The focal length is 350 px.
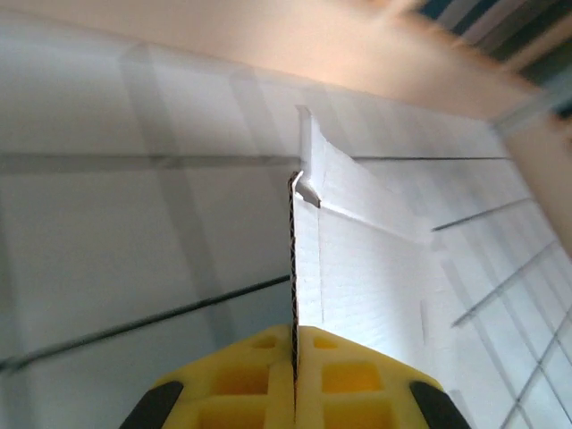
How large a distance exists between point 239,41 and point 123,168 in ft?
0.510

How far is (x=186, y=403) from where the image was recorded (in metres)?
0.058

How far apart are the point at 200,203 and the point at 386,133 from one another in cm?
30.7

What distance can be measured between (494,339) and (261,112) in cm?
36.2

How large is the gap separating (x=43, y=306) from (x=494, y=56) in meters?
0.607

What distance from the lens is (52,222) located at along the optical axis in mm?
183

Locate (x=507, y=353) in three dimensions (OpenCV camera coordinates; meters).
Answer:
(0.258, 0.159, 0.406)

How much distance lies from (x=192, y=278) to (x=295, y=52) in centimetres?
23.9

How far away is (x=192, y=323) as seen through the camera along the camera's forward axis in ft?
0.671

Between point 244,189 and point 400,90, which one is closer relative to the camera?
point 244,189

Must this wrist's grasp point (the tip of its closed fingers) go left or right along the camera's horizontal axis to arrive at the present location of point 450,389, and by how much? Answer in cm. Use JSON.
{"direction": "right", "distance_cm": 14.8}

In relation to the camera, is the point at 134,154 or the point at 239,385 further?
the point at 134,154

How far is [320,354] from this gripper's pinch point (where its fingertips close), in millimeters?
20

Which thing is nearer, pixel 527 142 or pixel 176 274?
pixel 176 274

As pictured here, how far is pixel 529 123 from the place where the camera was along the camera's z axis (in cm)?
77.8

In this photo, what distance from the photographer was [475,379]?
1.138 ft

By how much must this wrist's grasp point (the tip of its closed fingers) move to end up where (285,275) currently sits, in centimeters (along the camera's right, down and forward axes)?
(-0.1, 1.0, 16.8)

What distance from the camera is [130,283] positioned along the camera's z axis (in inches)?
7.61

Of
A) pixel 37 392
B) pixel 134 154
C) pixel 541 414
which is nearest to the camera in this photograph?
pixel 37 392

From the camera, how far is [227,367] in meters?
0.071

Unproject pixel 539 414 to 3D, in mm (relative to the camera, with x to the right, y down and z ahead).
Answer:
(283, 220, 390)

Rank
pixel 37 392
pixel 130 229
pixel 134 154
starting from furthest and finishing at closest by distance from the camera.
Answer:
pixel 134 154 > pixel 130 229 > pixel 37 392

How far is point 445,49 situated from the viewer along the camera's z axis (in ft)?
1.435

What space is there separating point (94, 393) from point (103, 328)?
30mm

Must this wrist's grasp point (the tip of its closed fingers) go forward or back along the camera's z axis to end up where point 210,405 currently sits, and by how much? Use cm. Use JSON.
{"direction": "back", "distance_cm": 3.6}

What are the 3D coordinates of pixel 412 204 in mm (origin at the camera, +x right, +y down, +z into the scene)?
(153, -15, 420)

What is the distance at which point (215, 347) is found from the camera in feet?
0.678
